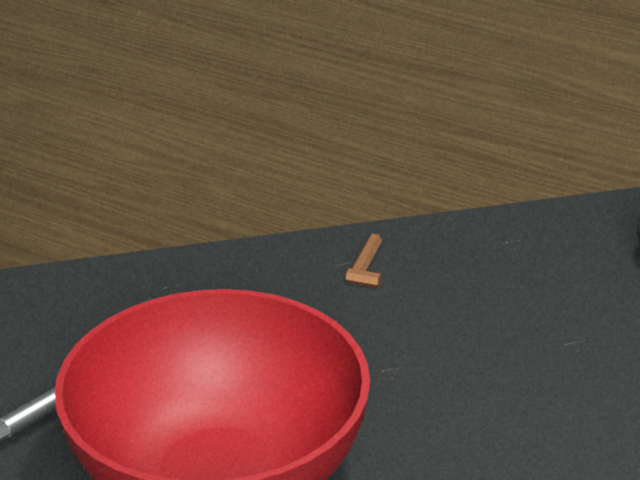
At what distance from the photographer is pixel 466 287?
2.461 ft

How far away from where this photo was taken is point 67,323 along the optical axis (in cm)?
72.7

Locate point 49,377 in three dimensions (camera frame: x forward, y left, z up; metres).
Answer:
(0.692, 0.124, -0.063)

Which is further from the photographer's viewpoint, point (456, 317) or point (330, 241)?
point (330, 241)

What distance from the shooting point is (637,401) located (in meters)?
0.68

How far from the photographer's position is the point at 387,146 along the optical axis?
3.33 meters

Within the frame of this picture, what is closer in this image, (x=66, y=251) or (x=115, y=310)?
(x=115, y=310)

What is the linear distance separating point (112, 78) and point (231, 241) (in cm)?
289.5

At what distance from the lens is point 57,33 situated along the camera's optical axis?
383.2 cm

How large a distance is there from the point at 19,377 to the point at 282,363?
0.13 m

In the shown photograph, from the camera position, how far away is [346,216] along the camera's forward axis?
121.76 inches

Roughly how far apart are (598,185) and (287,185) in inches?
25.83

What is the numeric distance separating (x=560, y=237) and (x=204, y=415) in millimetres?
230

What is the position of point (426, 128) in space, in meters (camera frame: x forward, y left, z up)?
(3.401, -0.240, 0.251)

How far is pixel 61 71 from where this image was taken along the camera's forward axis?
3653 mm

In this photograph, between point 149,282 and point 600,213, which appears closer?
point 149,282

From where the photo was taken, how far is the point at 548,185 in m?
3.19
